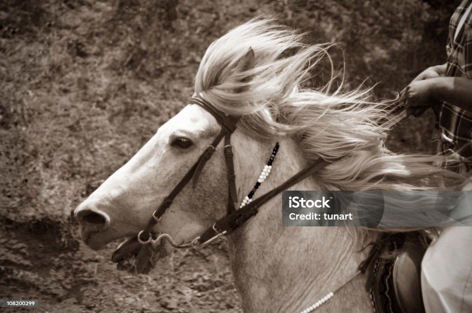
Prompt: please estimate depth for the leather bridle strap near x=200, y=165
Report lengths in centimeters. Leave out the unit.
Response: 155

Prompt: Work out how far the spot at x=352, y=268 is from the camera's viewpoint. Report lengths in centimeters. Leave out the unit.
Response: 157

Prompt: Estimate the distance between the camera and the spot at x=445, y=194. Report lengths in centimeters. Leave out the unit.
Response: 156

